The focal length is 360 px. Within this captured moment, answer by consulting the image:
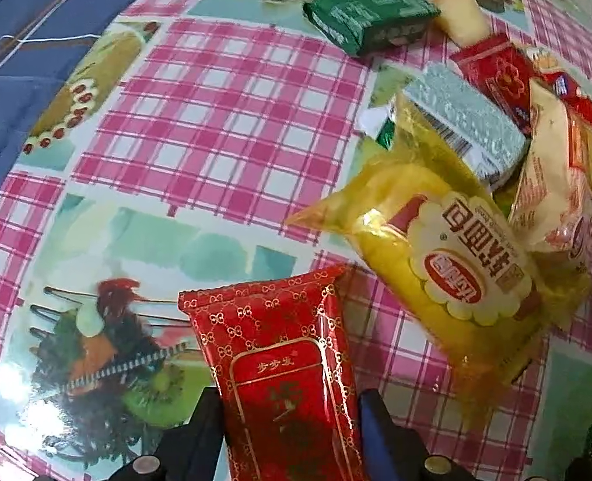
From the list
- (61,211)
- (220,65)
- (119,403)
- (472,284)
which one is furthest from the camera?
(220,65)

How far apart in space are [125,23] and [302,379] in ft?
0.789

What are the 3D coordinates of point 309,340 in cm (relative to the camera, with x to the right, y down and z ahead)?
(0.5, 3.2, 11.1)

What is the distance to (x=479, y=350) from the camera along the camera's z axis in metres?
0.101

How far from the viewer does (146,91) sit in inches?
6.63

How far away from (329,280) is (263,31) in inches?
6.19

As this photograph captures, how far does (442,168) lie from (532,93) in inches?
3.48

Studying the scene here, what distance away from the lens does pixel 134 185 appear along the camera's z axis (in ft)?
0.490

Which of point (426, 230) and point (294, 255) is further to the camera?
point (294, 255)

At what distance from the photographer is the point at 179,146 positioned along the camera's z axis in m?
0.157

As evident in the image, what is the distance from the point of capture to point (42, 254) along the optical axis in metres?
0.136

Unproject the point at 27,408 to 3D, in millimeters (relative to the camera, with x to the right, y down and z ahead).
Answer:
(-119, 67, 111)

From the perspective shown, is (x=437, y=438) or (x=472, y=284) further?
(x=437, y=438)

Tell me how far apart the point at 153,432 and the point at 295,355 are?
0.066 metres

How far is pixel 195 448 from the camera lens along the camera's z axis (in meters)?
0.074

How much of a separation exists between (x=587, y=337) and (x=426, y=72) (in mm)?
160

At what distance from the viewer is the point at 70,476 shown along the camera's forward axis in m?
0.104

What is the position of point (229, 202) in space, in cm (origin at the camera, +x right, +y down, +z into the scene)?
(-2.8, -1.6, 14.9)

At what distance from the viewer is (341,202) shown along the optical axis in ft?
0.403

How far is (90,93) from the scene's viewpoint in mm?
168

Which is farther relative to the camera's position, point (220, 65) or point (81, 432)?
point (220, 65)

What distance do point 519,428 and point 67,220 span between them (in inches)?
8.97

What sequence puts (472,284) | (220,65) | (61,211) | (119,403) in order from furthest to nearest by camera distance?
1. (220,65)
2. (61,211)
3. (119,403)
4. (472,284)
